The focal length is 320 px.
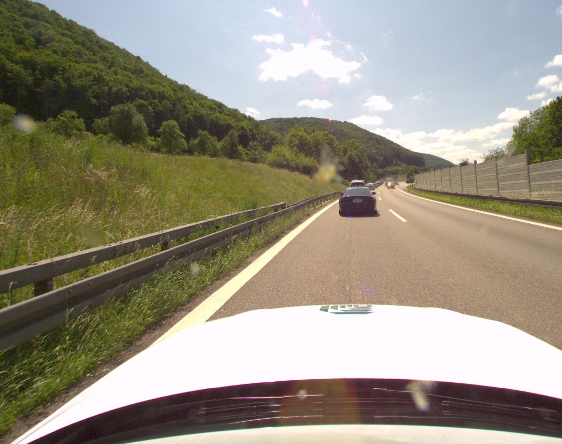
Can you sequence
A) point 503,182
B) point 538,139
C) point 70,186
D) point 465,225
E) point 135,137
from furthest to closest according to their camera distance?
point 135,137, point 538,139, point 503,182, point 465,225, point 70,186

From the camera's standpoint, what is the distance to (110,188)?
36.0 ft

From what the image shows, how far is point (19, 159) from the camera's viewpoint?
10.1m

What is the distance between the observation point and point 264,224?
900cm

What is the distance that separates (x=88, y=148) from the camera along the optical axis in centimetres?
1304

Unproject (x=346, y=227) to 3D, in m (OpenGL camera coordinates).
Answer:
(2.40, -0.20, -11.45)

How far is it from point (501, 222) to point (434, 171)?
30363mm

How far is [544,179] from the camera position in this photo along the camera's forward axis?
44.8 feet

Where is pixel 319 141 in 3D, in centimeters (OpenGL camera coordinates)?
(944, 1875, -7478)

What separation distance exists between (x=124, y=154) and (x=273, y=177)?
20.3 m

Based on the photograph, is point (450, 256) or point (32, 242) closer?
point (32, 242)

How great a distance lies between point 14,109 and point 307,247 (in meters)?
84.2

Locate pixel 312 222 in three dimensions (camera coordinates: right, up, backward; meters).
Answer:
(1.36, -0.03, -13.22)

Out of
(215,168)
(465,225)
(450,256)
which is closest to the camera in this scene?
(450,256)

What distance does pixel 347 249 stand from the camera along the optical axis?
7.66 meters

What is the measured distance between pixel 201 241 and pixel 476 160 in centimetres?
2355

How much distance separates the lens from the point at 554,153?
41.2 meters

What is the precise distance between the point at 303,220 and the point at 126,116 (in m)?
85.0

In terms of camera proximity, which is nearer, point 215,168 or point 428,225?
point 428,225

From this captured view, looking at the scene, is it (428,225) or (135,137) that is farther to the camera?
(135,137)

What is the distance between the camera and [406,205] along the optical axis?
823 inches

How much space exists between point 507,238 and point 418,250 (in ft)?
10.0

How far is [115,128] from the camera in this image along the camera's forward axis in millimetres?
84820
